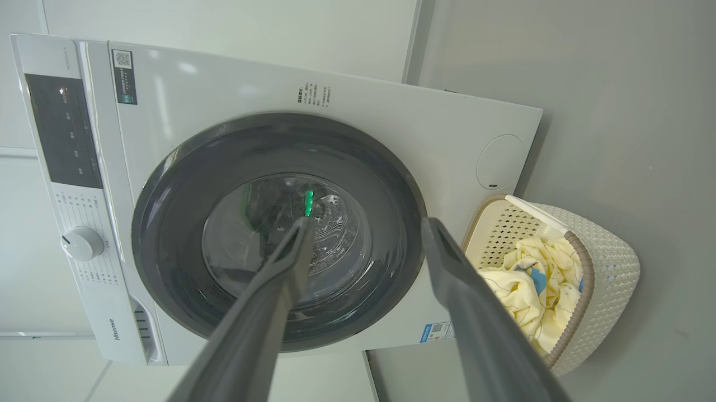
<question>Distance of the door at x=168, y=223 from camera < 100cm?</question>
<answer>Yes.</answer>
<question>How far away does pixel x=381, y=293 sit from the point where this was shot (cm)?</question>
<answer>Approximately 54.9cm.</answer>
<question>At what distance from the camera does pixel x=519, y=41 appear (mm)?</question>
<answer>Approximately 569mm.</answer>
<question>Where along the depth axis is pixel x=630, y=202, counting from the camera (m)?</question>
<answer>Approximately 0.373m.</answer>
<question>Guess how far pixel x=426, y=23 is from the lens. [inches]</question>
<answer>Approximately 38.1in.</answer>
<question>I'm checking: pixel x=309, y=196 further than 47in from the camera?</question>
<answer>No.</answer>
